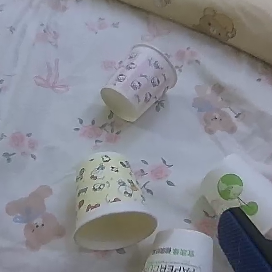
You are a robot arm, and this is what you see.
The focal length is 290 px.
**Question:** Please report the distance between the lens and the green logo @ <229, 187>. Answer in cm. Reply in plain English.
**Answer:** The green logo @ <229, 187> is at a depth of 23.0 centimetres.

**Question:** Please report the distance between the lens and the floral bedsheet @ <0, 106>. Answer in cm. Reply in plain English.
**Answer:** The floral bedsheet @ <0, 106> is at a depth of 34.9 centimetres.

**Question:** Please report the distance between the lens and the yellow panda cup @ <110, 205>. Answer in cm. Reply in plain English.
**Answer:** The yellow panda cup @ <110, 205> is at a depth of 21.0 centimetres.

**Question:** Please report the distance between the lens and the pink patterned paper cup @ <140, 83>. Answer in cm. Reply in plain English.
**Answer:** The pink patterned paper cup @ <140, 83> is at a depth of 30.3 centimetres.

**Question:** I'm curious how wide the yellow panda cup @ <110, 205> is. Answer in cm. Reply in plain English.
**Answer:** The physical width of the yellow panda cup @ <110, 205> comes out to 5.7 centimetres.

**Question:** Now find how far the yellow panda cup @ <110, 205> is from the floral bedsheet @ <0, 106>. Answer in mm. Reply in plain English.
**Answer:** From the floral bedsheet @ <0, 106> to the yellow panda cup @ <110, 205> it is 208 millimetres.

